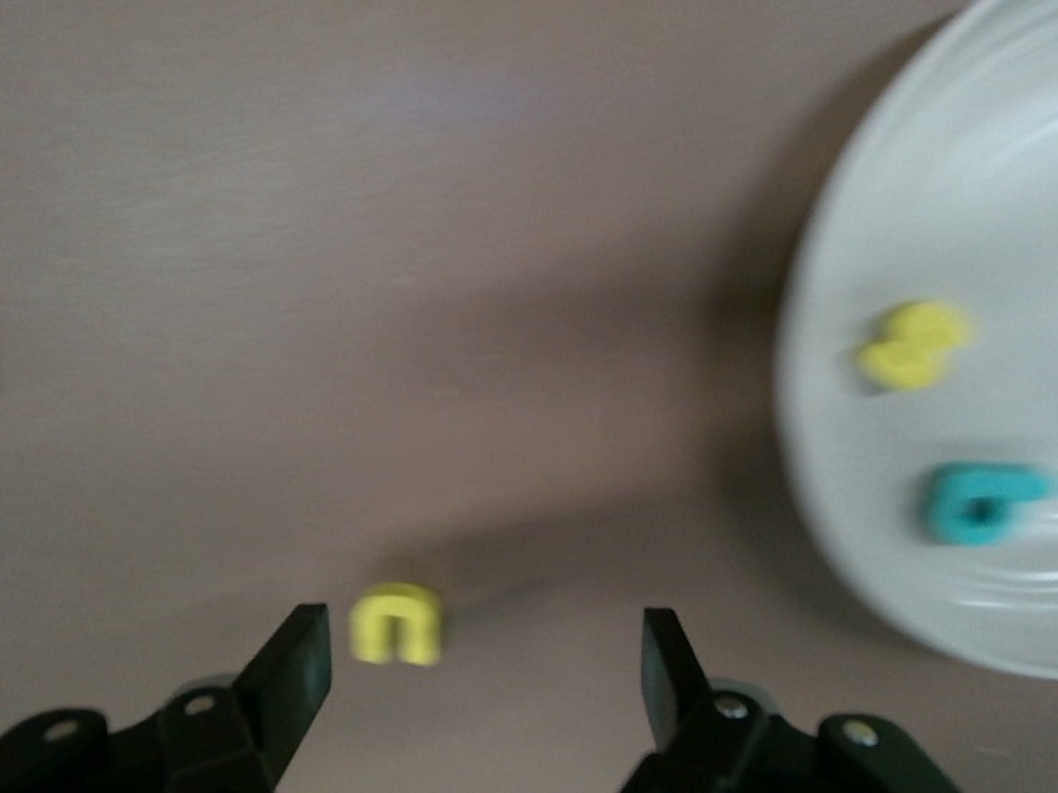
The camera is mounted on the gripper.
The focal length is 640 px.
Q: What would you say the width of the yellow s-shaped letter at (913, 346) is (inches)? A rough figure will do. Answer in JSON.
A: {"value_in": 1}
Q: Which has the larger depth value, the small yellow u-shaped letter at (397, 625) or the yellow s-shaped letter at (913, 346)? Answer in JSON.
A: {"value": "small yellow u-shaped letter"}
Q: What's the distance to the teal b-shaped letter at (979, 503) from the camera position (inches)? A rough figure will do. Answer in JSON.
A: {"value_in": 7}
